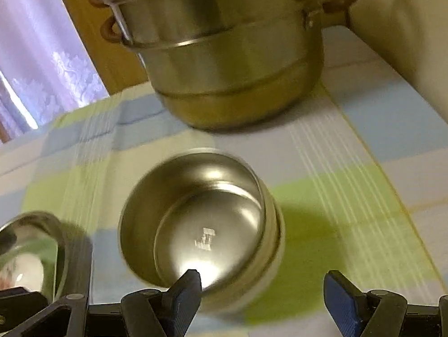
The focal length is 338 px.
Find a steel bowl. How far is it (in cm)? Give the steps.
Position in the image: (196, 222)
Edges: (133, 188), (277, 267)
Apparent size = sqrt((277 - 133)^2 + (267 - 188)^2) = 164 px
Real size ≈ 12.8 cm
Depth = focal length * real size / apparent size = 338 * 12.8 / 164 = 26.4 cm
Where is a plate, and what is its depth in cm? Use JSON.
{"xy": [52, 232], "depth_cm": 37.2}
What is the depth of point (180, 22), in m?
0.321
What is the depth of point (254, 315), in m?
0.283
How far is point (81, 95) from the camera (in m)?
1.438
